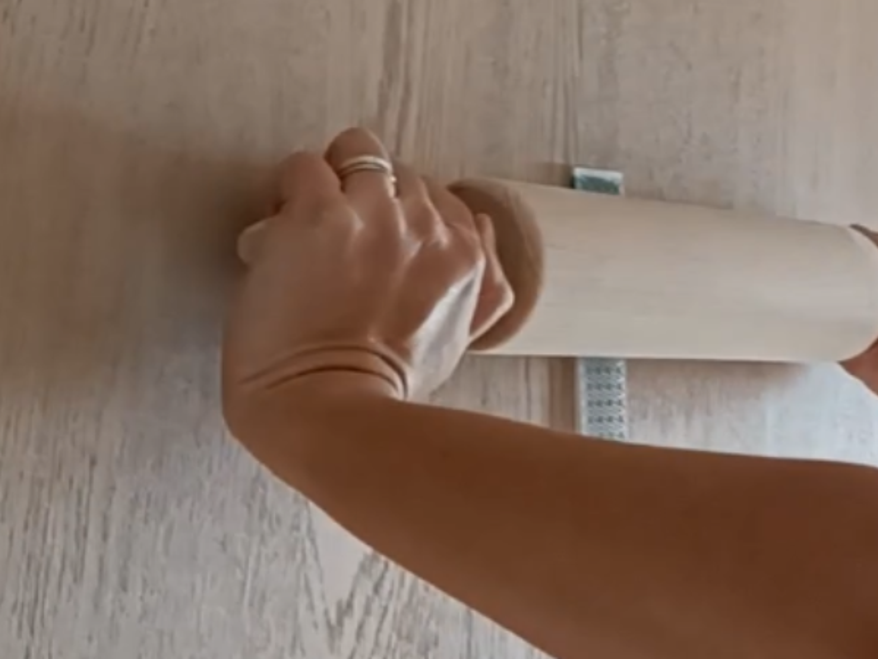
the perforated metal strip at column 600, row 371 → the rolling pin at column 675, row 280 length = 10 cm
